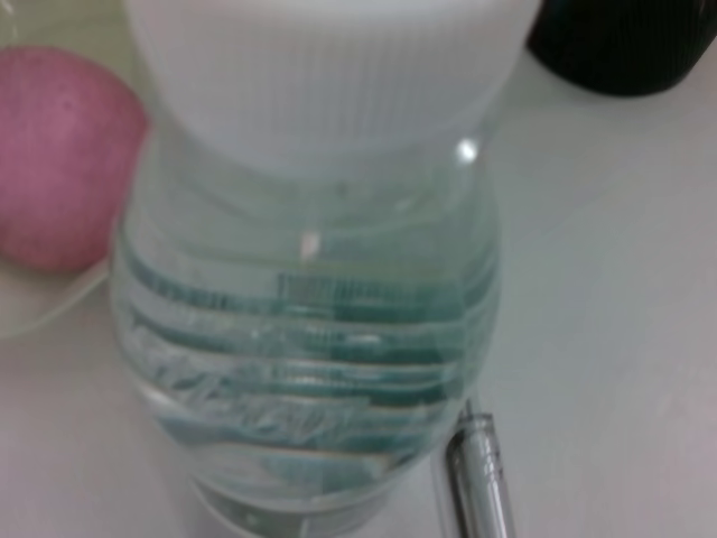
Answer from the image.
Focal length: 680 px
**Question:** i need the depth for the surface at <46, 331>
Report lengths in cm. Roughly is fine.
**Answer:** 22 cm

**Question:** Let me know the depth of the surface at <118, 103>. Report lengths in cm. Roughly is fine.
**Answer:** 22 cm

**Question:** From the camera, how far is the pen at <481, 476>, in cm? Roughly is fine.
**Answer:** 21 cm

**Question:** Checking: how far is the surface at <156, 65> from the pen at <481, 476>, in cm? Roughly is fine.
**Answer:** 20 cm

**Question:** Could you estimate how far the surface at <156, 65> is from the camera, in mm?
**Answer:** 276 mm

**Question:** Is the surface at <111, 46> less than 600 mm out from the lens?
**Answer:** yes

